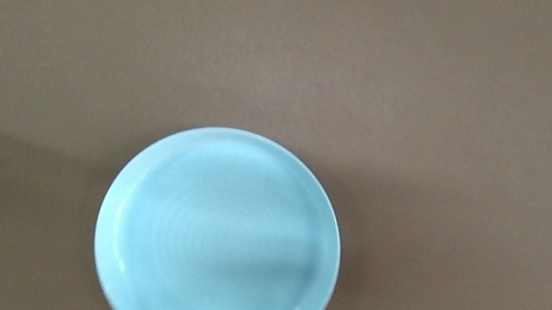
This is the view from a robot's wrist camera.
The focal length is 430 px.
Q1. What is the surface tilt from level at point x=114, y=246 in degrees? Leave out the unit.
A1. 24

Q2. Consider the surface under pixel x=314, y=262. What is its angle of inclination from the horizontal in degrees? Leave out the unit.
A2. 18

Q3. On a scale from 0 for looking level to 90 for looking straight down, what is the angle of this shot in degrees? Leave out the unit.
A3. 86

